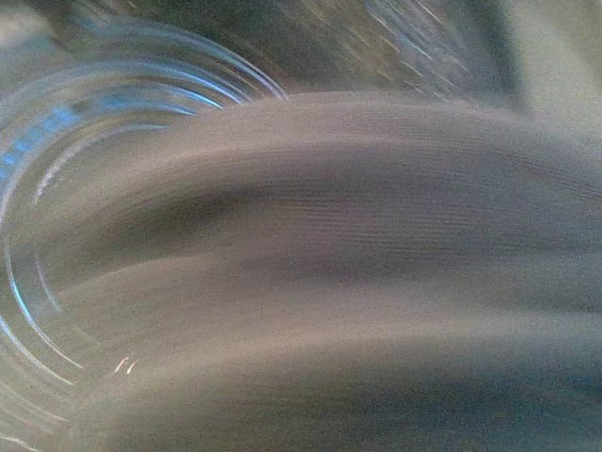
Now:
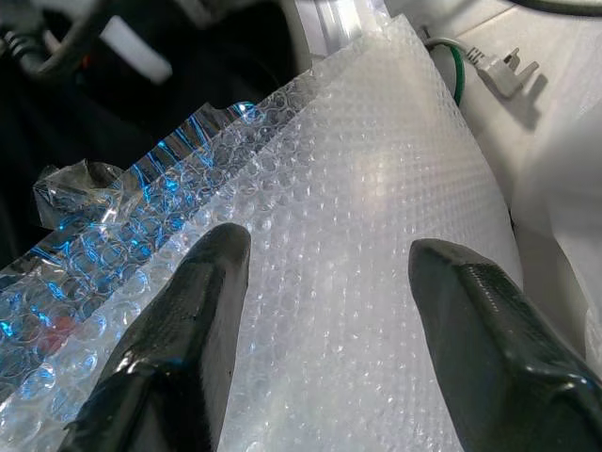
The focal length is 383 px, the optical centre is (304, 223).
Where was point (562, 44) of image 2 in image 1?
out of view
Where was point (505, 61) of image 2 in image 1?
out of view
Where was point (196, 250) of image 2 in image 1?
on the gripper
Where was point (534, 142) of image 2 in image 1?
out of view
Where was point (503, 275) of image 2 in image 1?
on the gripper
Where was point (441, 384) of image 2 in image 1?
on the gripper
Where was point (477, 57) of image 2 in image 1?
out of view
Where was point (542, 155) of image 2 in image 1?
out of view
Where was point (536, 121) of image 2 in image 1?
out of view
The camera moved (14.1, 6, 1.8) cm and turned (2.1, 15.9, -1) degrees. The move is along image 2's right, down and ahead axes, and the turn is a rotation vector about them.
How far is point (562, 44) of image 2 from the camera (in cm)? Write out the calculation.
In image 1: out of view, so can't triangulate
Depth by eye ≈ 33.4 cm
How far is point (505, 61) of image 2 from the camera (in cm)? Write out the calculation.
In image 1: out of view, so can't triangulate
Depth by eye ≈ 36.0 cm
